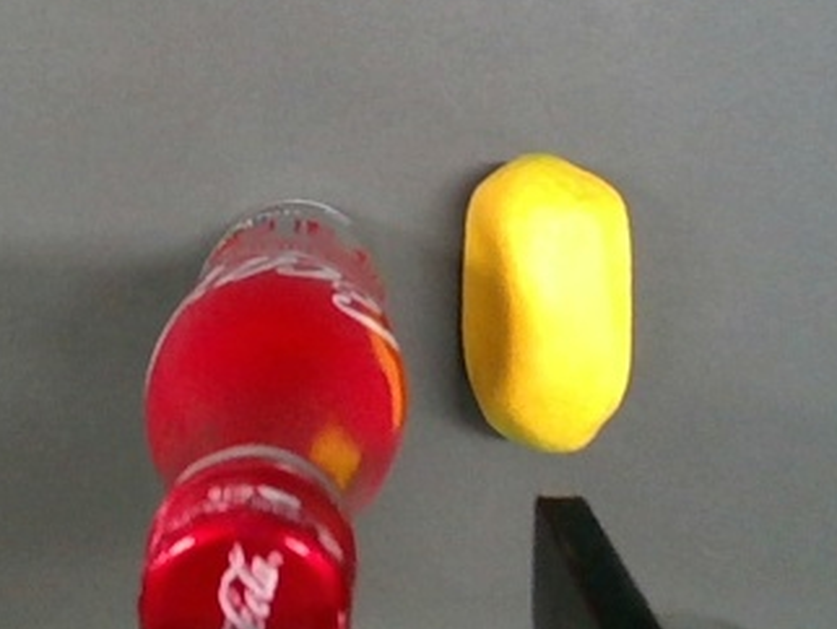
1. To put the lemon at the image centre by turning the camera, should the camera turn left or right? Return JSON.
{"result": "right"}
2. Which way does the lemon travel if it's shoved inward, toward the photo's middle, left or right? Return JSON.
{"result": "left"}
3. To retreat from the bottle at pixel <274, 380>, should a gripper at the image's centre head left or right in the picture? Return JSON.
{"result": "right"}
4. If something struck the bottle at pixel <274, 380> on its right as seen in the photo, would the bottle at pixel <274, 380> move toward the edge or the middle of the frame? Return JSON.
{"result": "the edge"}
